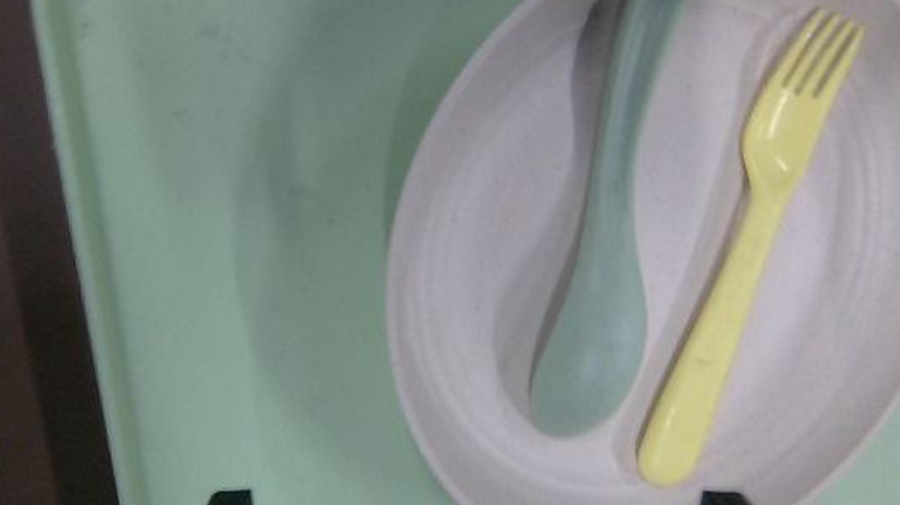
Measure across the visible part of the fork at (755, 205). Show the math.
Real span ≈ 15.9 cm
Endpoints: (649, 479), (831, 10)
Span in the image = sqrt((831 - 649)^2 + (479 - 10)^2) = 503 px
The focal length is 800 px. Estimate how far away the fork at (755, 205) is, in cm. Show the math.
Depth = focal length * real span / span in the image = 800 * 15.9 / 503 = 25.3 cm
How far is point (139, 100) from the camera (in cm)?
19.4
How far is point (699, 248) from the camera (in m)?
0.258
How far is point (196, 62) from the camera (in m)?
0.195
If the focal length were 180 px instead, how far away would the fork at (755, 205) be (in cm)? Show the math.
Depth = focal length * real span / span in the image = 180 * 15.9 / 503 = 5.7 cm
